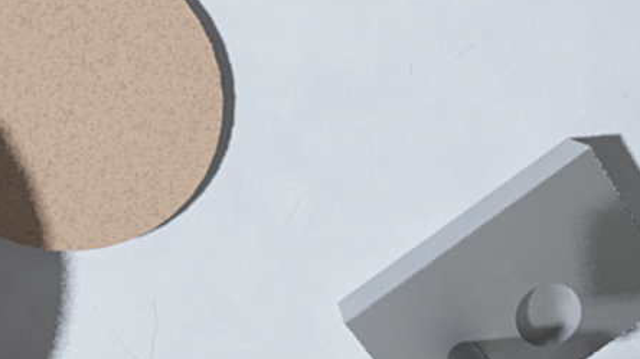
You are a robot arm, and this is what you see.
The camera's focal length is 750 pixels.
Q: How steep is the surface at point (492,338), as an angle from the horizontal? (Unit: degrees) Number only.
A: 0
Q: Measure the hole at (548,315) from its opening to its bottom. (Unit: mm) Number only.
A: 6
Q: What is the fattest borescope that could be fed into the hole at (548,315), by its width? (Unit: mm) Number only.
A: 22
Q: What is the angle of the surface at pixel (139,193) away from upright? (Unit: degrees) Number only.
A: 90
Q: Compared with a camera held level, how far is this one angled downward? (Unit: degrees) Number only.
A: 77
